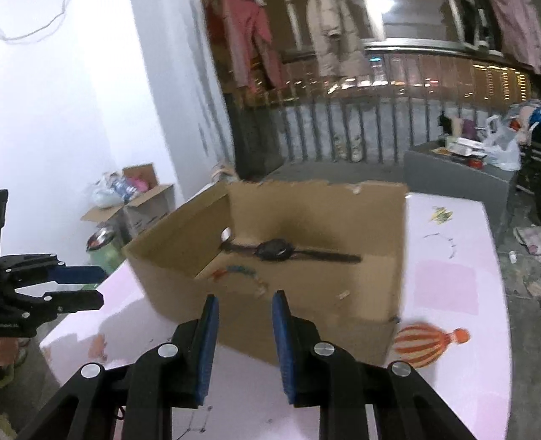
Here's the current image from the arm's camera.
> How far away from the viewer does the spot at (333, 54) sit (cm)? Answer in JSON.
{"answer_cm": 144.7}
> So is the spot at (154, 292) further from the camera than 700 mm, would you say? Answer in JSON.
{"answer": false}
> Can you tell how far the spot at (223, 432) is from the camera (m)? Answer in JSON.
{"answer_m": 0.176}
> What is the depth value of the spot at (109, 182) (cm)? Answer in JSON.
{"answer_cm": 131.4}
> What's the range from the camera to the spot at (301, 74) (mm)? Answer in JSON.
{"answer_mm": 2092}
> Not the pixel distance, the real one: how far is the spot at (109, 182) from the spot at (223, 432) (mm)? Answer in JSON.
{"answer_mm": 1516}
